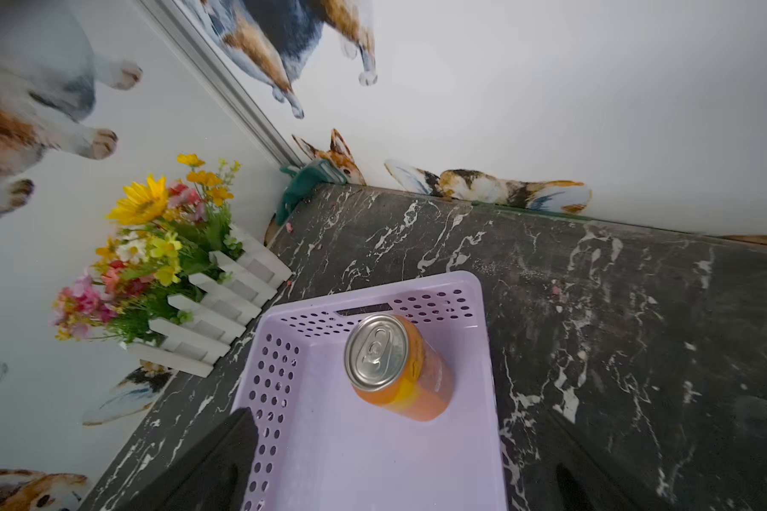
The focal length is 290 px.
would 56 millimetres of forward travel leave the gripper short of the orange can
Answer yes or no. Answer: Yes.
